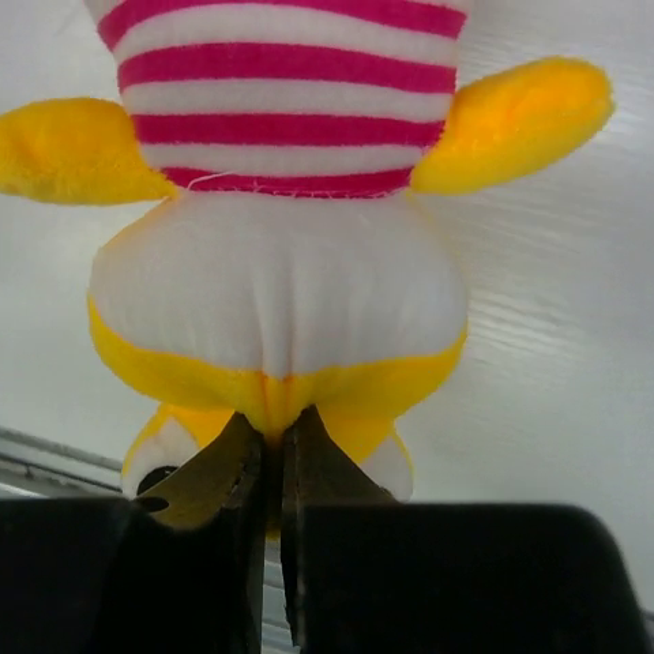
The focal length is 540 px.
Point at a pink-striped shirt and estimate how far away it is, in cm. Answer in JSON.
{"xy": [301, 98], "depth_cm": 12.1}
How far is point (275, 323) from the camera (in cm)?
12.9
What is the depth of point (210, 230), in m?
0.13
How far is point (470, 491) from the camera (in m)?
0.27
